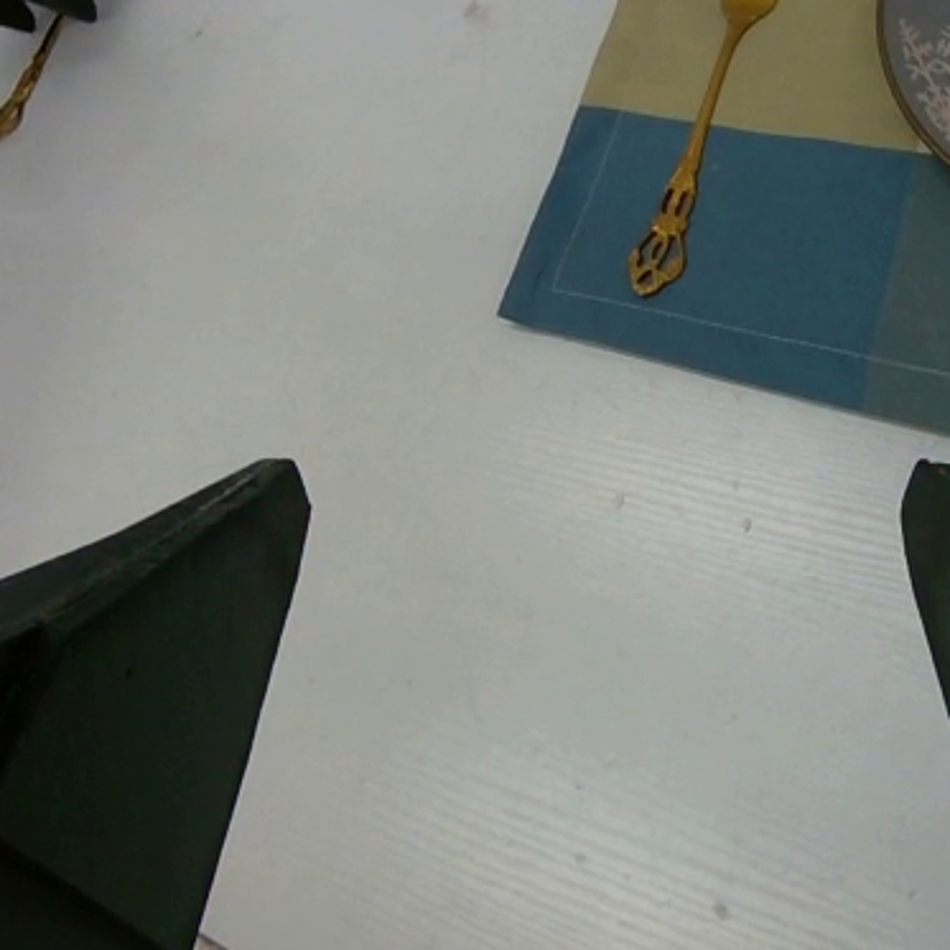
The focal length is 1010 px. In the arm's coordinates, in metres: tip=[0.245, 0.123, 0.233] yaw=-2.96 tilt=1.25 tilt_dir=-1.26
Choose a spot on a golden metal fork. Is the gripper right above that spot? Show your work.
Golden metal fork: pixel (722, 62)
Going straight down, the gripper lands at: (841, 621)
Error right in the image ≈ -0.032 m
Error up in the image ≈ 0.243 m
Image right, in the arm's axes = (cos(yaw), sin(yaw)) = (cos(-2.96), sin(-2.96)) = (-0.984, -0.181)
Image up, in the arm's axes = (-sin(yaw), cos(yaw)) = (0.181, -0.984)
Move = error right * image right + error up * image up = -0.032 * (-0.984, -0.181) + 0.243 * (0.181, -0.984) = (0.075, -0.233) m
Goal = tip + move = (0.245, 0.123) + (0.075, -0.233) = (0.320, -0.110) m
Distance to move = sqrt(0.075^2 + (-0.233)^2) = 0.245 m
Lined up (within 0.02 m)? 0.245 >= 0.02, so no
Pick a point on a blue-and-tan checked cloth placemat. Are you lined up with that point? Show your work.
Blue-and-tan checked cloth placemat: pixel (938, 342)
Going straight down, the gripper lands at: (841, 621)
Error right in the image ≈ 0.045 m
Error up in the image ≈ 0.100 m
Image right, in the arm's axes = (cos(yaw), sin(yaw)) = (cos(-2.96), sin(-2.96)) = (-0.984, -0.181)
Image up, in the arm's axes = (-sin(yaw), cos(yaw)) = (0.181, -0.984)
Move = error right * image right + error up * image up = 0.045 * (-0.984, -0.181) + 0.100 * (0.181, -0.984) = (-0.026, -0.107) m
Goal = tip + move = (0.245, 0.123) + (-0.026, -0.107) = (0.219, 0.016) m
Distance to move = sqrt((-0.026)^2 + (-0.107)^2) = 0.110 m
Lined up (within 0.02 m)? 0.110 >= 0.02, so no
